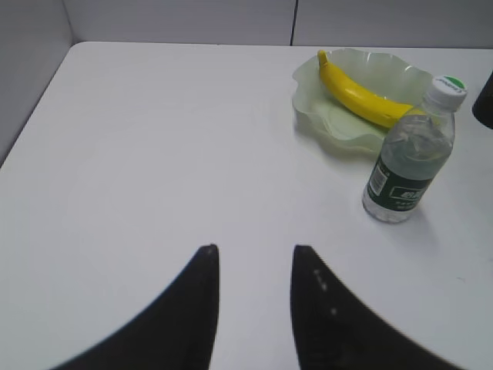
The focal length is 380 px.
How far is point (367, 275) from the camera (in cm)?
38.5
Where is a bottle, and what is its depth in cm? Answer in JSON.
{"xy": [417, 148], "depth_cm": 35.6}
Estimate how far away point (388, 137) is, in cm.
37.9
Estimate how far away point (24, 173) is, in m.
0.46
